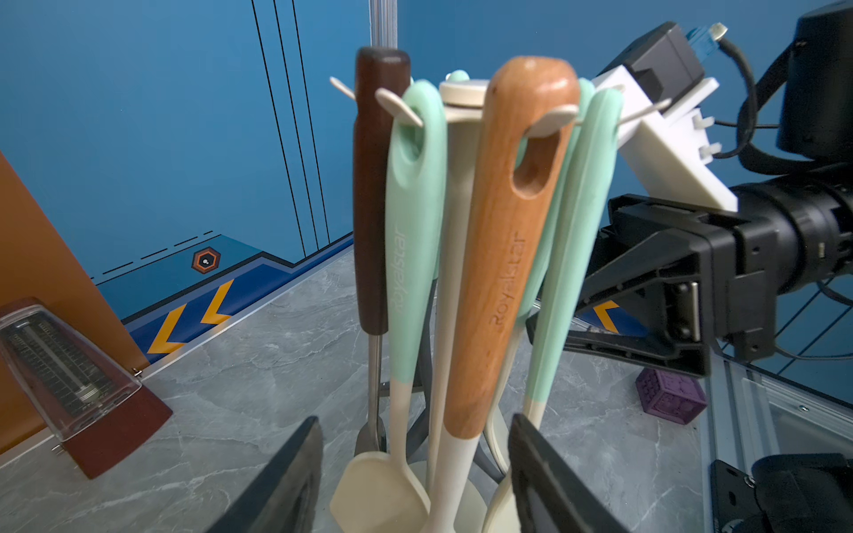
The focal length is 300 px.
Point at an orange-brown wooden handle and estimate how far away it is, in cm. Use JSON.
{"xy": [534, 84], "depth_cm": 6.5}
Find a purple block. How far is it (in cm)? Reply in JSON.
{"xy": [673, 400], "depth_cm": 42.3}
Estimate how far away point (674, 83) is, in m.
0.139
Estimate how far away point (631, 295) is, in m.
0.163
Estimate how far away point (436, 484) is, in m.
0.151
